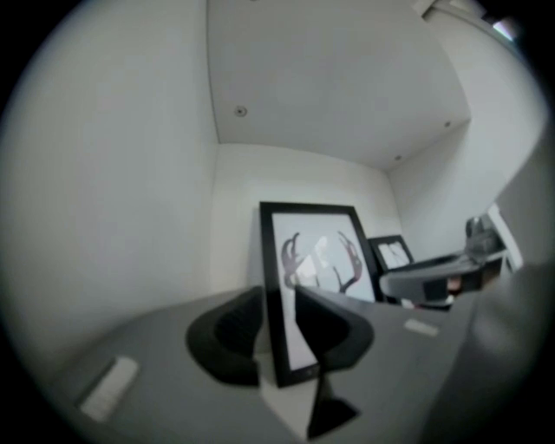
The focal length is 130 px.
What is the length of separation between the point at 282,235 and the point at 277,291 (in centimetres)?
6.0

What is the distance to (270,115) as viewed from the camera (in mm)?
140

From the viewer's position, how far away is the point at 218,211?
0.514 feet

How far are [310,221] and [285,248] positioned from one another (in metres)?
0.049

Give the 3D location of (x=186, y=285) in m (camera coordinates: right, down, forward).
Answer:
(-0.068, 0.047, 0.078)

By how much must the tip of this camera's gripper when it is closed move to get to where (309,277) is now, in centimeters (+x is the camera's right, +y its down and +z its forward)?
(2.5, 0.8, 2.2)

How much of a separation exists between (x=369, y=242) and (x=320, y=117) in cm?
19.8

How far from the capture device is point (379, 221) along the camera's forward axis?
0.213 m

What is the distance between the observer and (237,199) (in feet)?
0.543

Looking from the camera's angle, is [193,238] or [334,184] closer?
[193,238]

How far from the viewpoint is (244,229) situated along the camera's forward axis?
6.21 inches

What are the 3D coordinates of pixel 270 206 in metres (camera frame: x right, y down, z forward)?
(-0.010, -0.017, 0.157)

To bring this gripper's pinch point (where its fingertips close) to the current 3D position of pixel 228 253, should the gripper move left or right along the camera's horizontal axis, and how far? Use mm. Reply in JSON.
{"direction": "left", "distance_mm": 67}

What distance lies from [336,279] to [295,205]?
0.101 m

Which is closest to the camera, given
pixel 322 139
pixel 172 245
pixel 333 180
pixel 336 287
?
pixel 172 245

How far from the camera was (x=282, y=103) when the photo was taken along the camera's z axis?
124 mm

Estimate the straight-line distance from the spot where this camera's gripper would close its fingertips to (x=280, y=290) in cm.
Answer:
1.9

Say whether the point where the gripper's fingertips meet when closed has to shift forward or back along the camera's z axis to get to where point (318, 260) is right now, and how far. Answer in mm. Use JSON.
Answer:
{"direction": "forward", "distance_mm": 32}

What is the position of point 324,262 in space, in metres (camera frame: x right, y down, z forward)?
(0.053, 0.047, 0.142)

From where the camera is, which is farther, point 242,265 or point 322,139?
point 322,139

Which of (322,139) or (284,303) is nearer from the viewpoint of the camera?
(284,303)

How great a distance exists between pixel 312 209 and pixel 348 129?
136mm

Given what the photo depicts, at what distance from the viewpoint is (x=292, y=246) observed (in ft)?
0.464

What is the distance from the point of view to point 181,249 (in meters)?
0.079

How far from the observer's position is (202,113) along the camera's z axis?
9.5 cm

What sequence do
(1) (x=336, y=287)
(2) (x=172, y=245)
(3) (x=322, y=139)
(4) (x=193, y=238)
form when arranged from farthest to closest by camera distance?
(3) (x=322, y=139) > (1) (x=336, y=287) > (4) (x=193, y=238) > (2) (x=172, y=245)

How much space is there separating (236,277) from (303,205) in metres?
0.121
